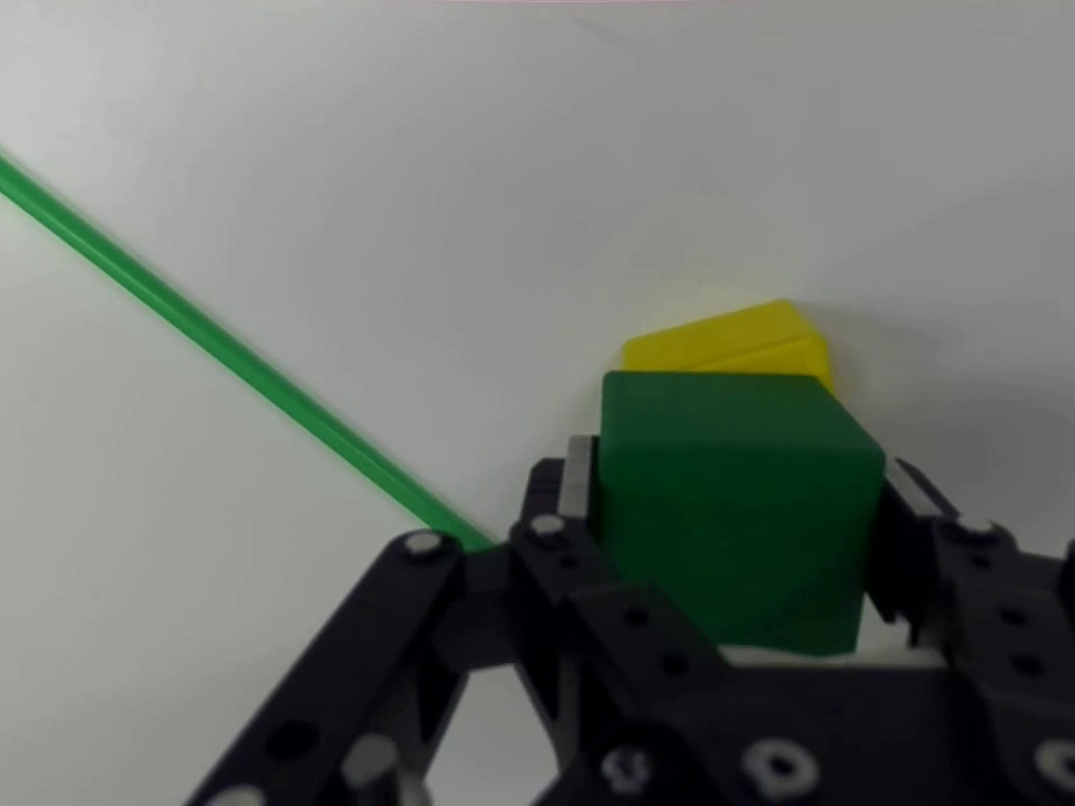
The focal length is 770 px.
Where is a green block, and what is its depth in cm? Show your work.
Position in the image: (739, 504)
Edges: (602, 500), (871, 519)
Size in pixels = sqrt((871 - 602)**2 + (519 - 500)**2) = 270 px
Actual size ~ 5.1 cm
Depth = focal length * actual size / size in pixels = 770 * 5.1 / 270 = 14.5 cm
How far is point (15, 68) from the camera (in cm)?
22.3
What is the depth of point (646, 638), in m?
0.092
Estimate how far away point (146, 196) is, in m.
0.230
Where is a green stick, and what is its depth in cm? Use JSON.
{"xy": [220, 343], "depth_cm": 23.9}
